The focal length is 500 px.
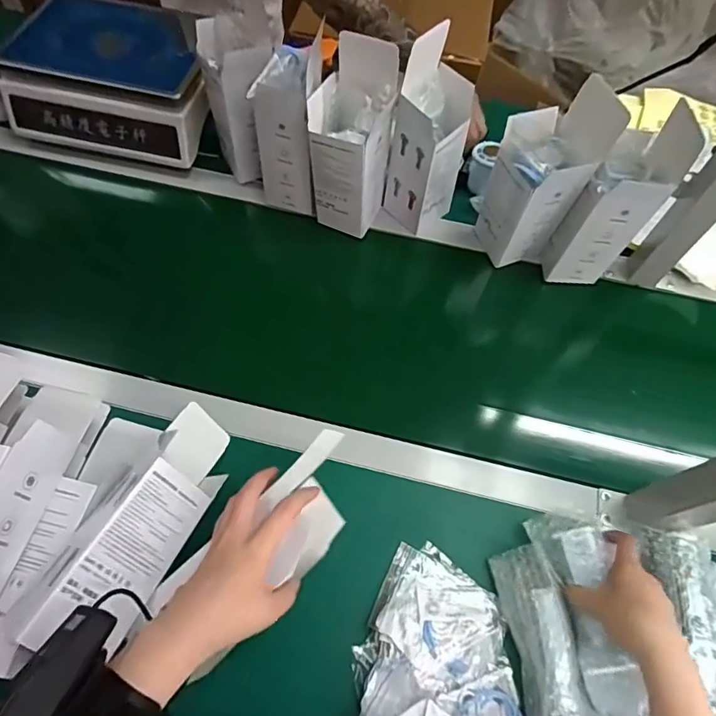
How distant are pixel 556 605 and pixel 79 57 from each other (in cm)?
89.9

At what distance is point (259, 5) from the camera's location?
0.60 m

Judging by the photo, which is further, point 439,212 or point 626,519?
point 439,212

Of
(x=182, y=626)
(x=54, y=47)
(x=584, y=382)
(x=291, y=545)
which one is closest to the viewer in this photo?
(x=182, y=626)

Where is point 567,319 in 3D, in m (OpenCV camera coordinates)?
(0.317, -0.058, 0.762)

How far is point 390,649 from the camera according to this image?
47.4 cm

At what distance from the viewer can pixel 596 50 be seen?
4.595 feet

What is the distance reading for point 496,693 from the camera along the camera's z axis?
0.47 metres

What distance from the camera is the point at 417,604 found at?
496 millimetres

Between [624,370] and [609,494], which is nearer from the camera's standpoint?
[609,494]

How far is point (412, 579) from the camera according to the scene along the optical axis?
51.4 centimetres

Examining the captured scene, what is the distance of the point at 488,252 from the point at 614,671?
0.51 meters

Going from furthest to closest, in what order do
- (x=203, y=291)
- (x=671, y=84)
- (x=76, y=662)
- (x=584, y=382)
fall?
(x=671, y=84), (x=584, y=382), (x=203, y=291), (x=76, y=662)

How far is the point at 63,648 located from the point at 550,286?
0.67m

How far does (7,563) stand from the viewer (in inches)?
16.99

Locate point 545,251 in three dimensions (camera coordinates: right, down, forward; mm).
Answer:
(258, -148, 694)

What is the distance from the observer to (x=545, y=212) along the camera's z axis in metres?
0.61

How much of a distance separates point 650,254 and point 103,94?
772 mm

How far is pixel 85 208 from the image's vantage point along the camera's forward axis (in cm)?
92.9

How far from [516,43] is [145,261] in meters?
1.24

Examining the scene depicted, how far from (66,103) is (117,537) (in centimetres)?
62.9

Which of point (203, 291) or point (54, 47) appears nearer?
point (54, 47)

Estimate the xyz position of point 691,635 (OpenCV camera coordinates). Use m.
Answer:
(0.306, 0.255, 0.461)
